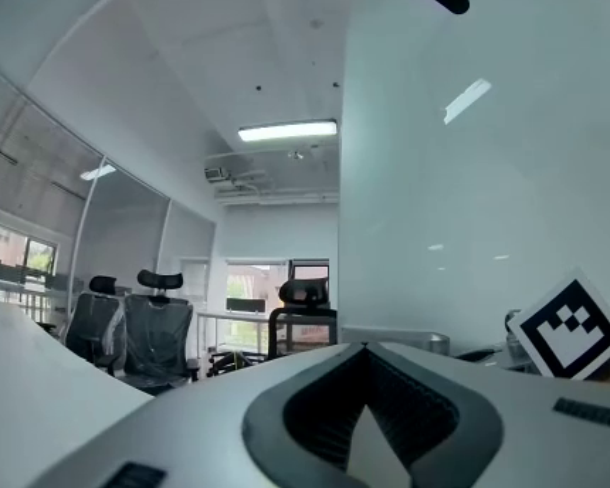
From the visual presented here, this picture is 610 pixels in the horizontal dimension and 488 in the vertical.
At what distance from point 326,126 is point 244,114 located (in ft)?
5.544

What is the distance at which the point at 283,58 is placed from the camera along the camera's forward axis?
7.212 feet

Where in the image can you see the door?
(507, 163)

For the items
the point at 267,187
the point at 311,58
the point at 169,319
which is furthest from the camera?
the point at 267,187

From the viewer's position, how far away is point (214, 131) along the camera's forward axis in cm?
356.4

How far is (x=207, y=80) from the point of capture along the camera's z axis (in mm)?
2589

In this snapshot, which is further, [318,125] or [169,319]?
[318,125]

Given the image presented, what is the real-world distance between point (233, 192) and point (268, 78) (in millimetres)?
2317

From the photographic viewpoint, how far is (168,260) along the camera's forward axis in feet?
10.794

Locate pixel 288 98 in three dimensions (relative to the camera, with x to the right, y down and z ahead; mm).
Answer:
(-324, -2071, 2807)

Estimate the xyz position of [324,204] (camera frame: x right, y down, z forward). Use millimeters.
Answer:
(352, -753, 4113)

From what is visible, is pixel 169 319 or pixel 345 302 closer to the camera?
pixel 345 302

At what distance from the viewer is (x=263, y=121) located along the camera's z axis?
3304 millimetres

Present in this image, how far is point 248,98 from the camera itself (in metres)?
2.891

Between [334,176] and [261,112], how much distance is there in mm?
1726

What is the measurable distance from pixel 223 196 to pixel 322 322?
12.623 ft

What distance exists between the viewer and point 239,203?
14.133ft

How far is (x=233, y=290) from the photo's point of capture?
14.576 ft
